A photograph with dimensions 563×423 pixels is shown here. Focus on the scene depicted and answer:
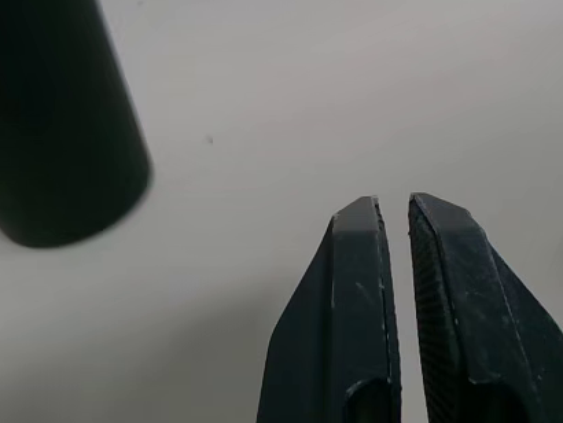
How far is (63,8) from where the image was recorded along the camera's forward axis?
0.16 m

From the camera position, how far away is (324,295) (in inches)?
2.83

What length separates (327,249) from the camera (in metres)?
0.08

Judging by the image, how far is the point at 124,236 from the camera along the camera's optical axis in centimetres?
21.1

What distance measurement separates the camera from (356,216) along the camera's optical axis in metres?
0.09

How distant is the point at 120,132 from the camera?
0.627 feet

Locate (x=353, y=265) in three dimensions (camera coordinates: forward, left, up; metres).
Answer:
(0.073, -0.010, -0.007)

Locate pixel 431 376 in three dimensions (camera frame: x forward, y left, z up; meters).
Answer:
(0.073, -0.020, -0.022)

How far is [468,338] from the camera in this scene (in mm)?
61

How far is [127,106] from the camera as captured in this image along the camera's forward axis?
19.5 cm

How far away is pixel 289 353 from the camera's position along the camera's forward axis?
0.217ft
